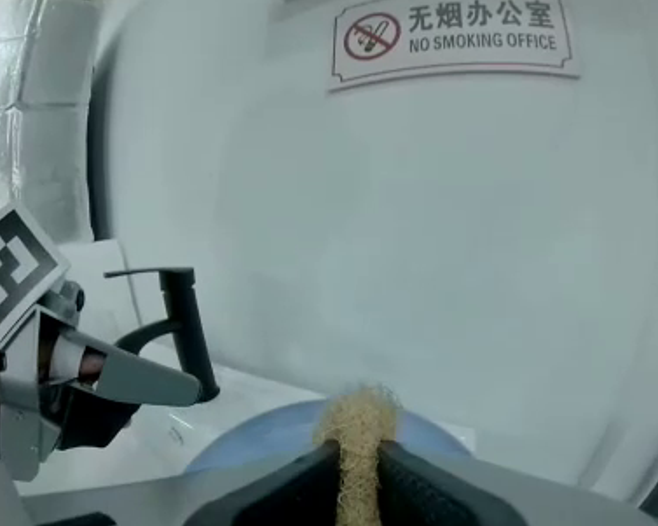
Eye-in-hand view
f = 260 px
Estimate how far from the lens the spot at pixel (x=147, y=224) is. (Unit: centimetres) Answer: approx. 50.5 cm
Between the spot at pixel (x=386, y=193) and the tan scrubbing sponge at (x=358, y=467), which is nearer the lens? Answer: the tan scrubbing sponge at (x=358, y=467)
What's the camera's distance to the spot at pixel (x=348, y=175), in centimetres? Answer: approx. 28.9 cm
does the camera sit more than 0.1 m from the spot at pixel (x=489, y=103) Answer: yes
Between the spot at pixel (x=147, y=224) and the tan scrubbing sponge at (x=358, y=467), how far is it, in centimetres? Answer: approx. 59.5 cm
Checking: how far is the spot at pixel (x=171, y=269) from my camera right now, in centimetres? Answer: approx. 29.3 cm
